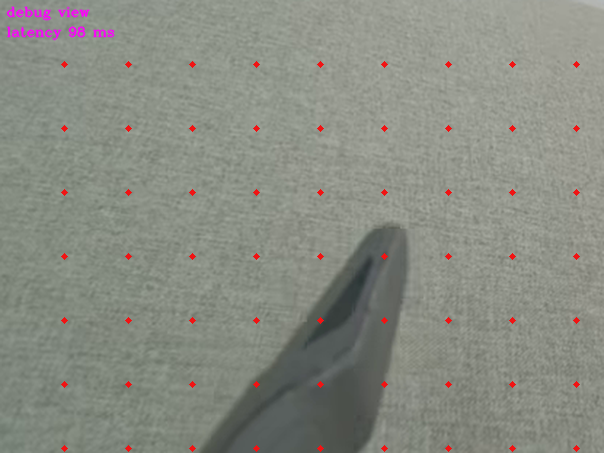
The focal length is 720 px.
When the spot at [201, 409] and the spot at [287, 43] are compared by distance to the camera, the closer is the spot at [201, 409].
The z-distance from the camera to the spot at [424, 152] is 9.2 in.
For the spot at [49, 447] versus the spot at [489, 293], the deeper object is the spot at [489, 293].
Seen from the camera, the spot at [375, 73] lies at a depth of 10.3 in.
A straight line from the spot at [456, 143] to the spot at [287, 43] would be 2.9 in long.
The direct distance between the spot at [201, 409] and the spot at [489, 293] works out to 3.1 in.
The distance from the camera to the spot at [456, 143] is 9.4 in.
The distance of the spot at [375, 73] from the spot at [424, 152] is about 1.7 in.
